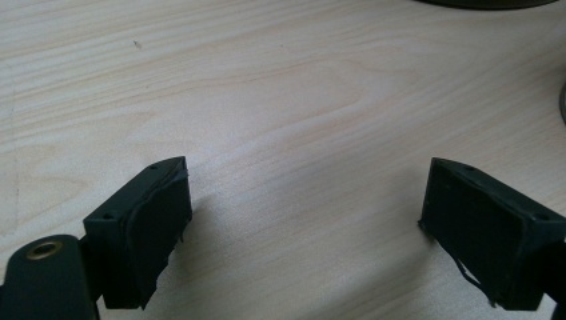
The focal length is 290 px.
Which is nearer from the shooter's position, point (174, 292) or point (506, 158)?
point (174, 292)

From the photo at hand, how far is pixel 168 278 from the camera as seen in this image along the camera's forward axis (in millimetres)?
100

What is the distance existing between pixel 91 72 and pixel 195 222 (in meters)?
0.092

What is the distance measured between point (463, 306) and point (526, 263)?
0.045m

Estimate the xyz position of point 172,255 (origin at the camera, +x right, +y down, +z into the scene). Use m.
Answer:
(-0.039, 0.034, 0.103)

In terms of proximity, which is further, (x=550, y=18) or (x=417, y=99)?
(x=550, y=18)

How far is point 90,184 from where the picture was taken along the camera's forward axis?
112 mm

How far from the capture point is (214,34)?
0.487ft

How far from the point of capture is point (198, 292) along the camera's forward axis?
0.322ft

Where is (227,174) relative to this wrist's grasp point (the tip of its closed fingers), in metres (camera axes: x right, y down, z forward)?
(-0.032, -0.002, 0.003)

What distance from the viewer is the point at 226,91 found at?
132 millimetres

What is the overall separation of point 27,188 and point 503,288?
0.516 ft

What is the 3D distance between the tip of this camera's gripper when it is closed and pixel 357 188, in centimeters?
2.0

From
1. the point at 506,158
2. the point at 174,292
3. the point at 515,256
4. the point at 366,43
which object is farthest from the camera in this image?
the point at 366,43

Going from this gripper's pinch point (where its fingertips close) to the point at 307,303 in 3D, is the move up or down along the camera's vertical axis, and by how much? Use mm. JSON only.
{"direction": "down", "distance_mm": 41}

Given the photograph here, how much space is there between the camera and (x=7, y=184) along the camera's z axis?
111mm

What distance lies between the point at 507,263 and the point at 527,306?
11mm

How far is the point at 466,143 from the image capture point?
124mm

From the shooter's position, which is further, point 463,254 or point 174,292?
point 174,292

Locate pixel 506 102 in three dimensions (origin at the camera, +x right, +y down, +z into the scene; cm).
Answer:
(10.3, -2.7, 13.3)

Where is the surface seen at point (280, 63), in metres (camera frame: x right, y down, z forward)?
(-0.001, -0.047, 0.140)

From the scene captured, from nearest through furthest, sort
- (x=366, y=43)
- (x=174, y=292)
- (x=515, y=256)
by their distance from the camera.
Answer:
1. (x=515, y=256)
2. (x=174, y=292)
3. (x=366, y=43)

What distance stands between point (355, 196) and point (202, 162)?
0.206ft

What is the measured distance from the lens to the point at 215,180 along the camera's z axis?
0.376 ft

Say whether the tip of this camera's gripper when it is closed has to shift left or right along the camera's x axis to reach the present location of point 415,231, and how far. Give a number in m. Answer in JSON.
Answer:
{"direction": "right", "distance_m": 0.040}

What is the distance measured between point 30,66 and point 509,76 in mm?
231

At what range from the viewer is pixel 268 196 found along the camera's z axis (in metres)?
0.113
